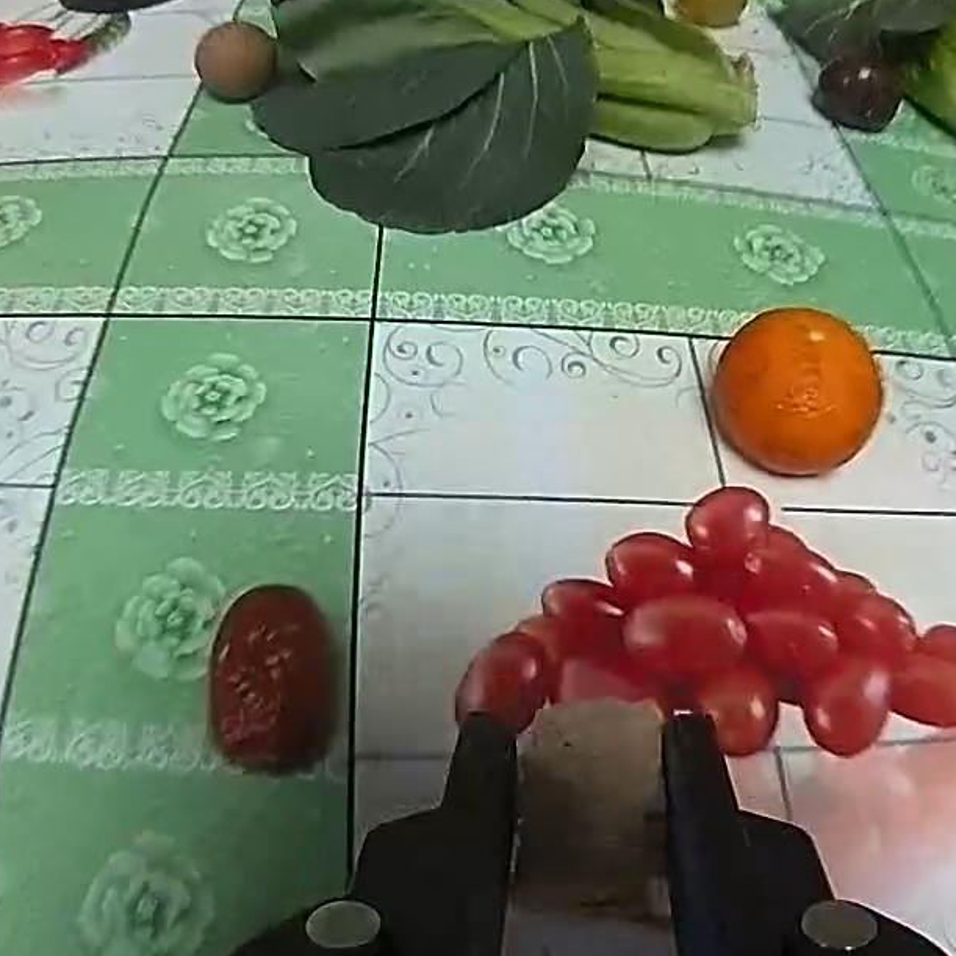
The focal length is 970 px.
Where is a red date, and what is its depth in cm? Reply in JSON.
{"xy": [269, 673], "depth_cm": 13.1}
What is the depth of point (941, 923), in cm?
13.9
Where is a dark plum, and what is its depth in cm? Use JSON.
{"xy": [856, 86], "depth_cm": 27.6}
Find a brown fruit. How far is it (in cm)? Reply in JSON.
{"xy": [235, 60], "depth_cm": 22.9}
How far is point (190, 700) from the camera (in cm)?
14.2
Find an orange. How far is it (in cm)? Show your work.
Position in the image: (798, 391)
Edges: (736, 332), (858, 455)
Apparent span = √((858 - 736)² + (455 - 332)²) = 173 px
True span ≈ 3.3 cm
Distance from the camera = focal length · true span / apparent span = 970 · 3.3 / 173 = 18.5 cm
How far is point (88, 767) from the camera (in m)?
0.132
